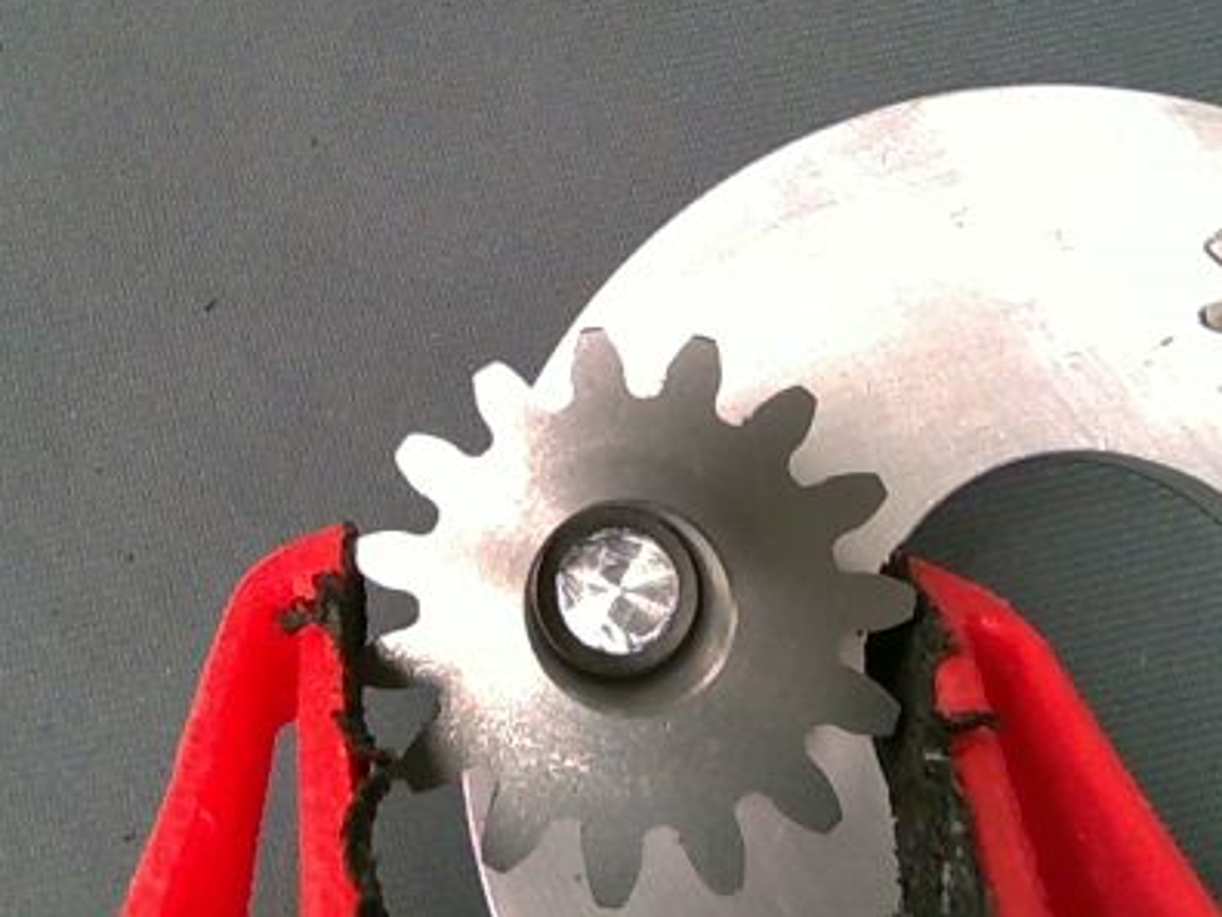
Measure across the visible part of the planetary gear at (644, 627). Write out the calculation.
True size: about 3.7 cm
Opposite edges: (589, 331), (688, 859)
Apparent size = sqrt((688 - 589)^2 + (859 - 331)^2) = 537 px
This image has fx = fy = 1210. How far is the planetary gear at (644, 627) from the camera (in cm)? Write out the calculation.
Depth = focal length * true size / apparent size = 1210 * 3.7 / 537 = 8.3 cm
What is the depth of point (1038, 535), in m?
0.13
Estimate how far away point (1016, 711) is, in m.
0.08
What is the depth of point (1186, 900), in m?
0.07
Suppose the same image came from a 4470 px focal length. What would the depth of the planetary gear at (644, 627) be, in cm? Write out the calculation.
Depth = focal length * true size / apparent size = 4470 * 3.7 / 537 = 30.8 cm
